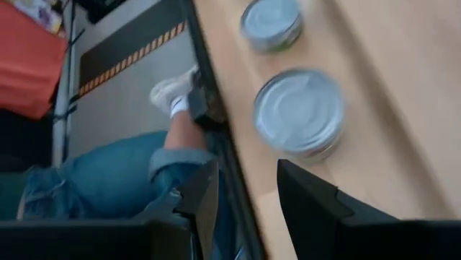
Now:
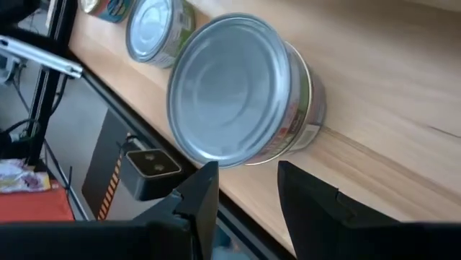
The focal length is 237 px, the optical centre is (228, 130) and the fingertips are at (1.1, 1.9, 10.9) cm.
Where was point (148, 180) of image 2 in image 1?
[205, 115]
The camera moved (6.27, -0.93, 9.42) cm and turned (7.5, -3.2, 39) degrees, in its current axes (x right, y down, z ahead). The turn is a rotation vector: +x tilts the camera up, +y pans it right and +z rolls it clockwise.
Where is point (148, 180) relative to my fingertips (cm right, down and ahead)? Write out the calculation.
Same point in image 1: (205, 115)
Lens distortion: small
With the camera's turn undone = (205, 115) rotated by (-7.5, 3.2, -39) degrees = (223, 157)
Disparity in x = 223 − 148 = 75 px
Pixels from centre = 223 − 228 = -5 px
Depth = (focal length × move right − pixels from centre × move ahead) / disparity = (237 × 6.27 − (-5) × 9.42) / 75 = (1485.99 − (-47.1)) / 75 = 1533.09 / 75 = 20.4 cm
Right of the camera = (x − centre x) × depth / focal length = (148 − 228) × 20.4 / 237 = -6.9 cm
Down from the camera = (y − centre y) × depth / focal length = (180 − 130) × 20.4 / 237 = 4.3 cm
From the fingertips = (right, down, depth) − fingertips = (-6.9, 4.3, 20.4) − (1.1, 1.9, 10.9) = (-8.0, 2.4, 9.5) cm
If I closed now, would that point be between the fingertips? no
